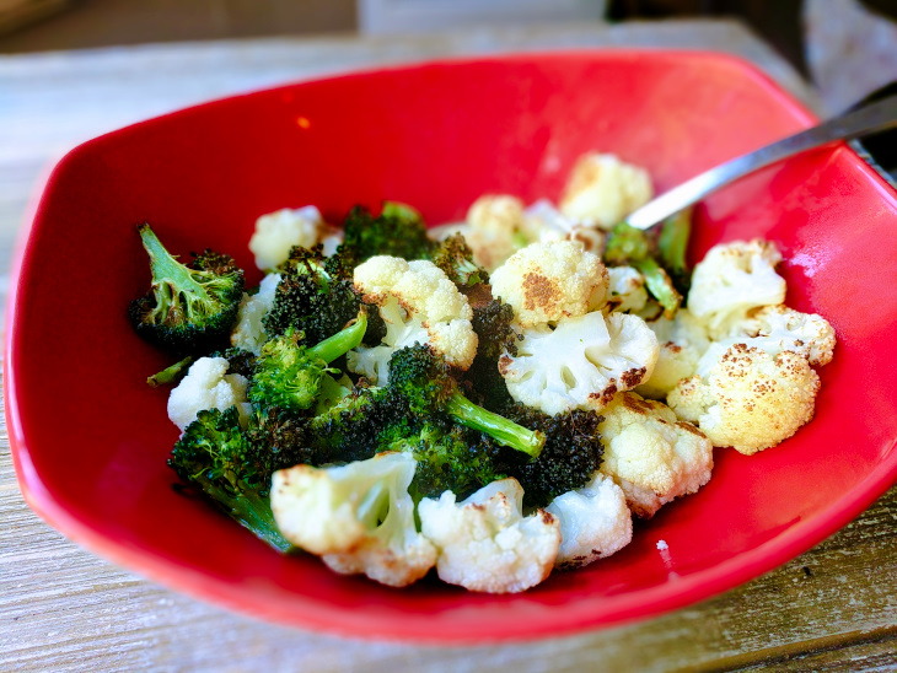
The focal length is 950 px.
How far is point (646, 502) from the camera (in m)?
0.276
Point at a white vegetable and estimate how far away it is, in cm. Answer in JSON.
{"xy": [355, 517], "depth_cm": 24.0}
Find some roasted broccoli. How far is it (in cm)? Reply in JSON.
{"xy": [447, 399], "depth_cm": 27.3}
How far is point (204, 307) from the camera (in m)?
0.289
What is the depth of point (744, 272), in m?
0.314
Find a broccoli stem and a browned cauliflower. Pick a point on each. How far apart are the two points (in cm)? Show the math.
Broccoli stem: pixel (495, 425), depth ≈ 27.3 cm
Browned cauliflower: pixel (748, 398), depth ≈ 27.9 cm
Difference in the image plane ≈ 7.5 cm
Depth difference = 27.9 − 27.3 = 0.6 cm
Straight-line distance = √(difference in the image plane² + depth difference²) = √(7.5² + 0.6²) = 7.5 cm
